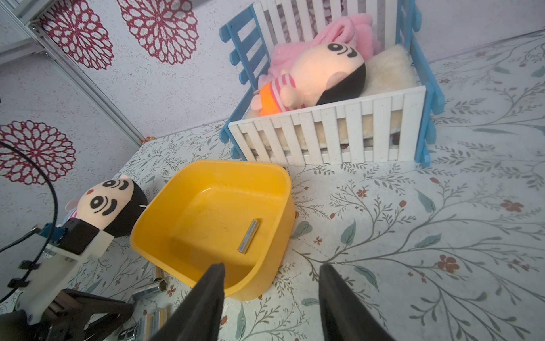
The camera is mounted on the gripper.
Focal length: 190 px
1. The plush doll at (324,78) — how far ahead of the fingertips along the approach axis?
230mm
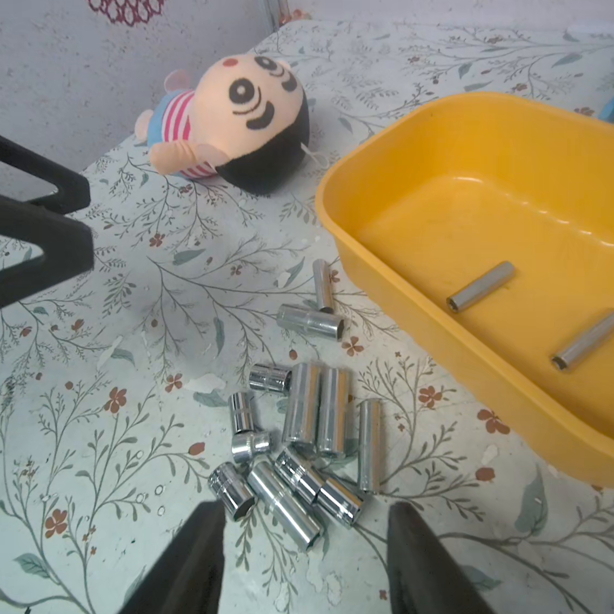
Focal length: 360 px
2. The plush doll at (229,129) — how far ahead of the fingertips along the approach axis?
277mm
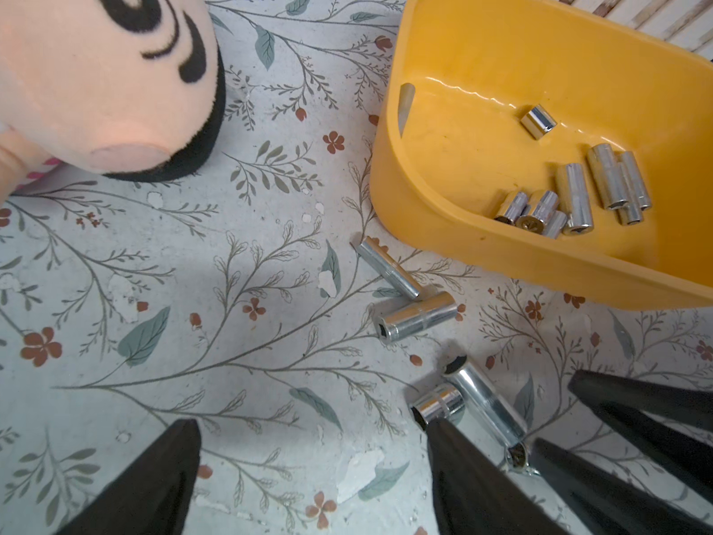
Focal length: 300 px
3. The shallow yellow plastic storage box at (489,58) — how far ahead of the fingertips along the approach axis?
196mm
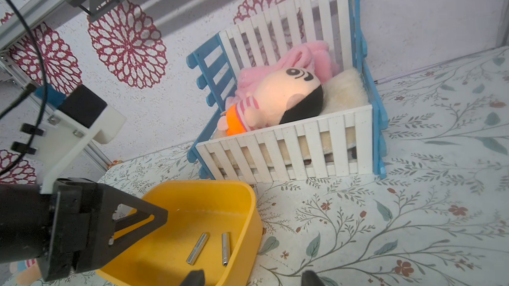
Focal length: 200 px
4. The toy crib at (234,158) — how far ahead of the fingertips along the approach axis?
262mm
